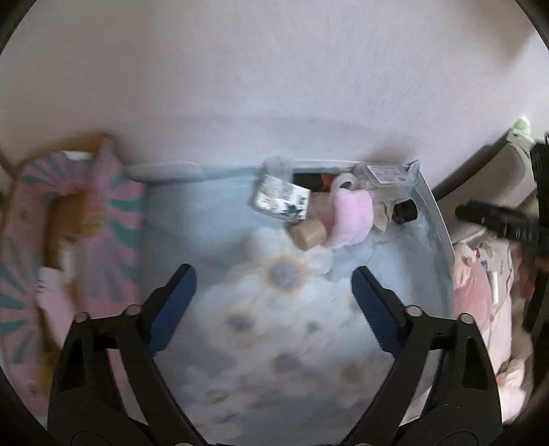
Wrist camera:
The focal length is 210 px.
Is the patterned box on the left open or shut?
Open

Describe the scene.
A gripper with two dark, knobbly fingers hovers over a pale table with a floral pattern. A cluster of small items sits near the far edge, including a white packet, a pink bundle and a small black cylinder. A patterned box stands on the left, and part of another dark device shows on the right.

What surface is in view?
A pale blue-grey tabletop with a flower pattern

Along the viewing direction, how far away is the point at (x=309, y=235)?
About 25.5 cm.

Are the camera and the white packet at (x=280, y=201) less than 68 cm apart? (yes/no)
Yes.

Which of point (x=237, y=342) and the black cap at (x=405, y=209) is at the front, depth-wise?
Point (x=237, y=342).

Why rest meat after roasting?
Resting helps the meat keep its juices when it is cut.

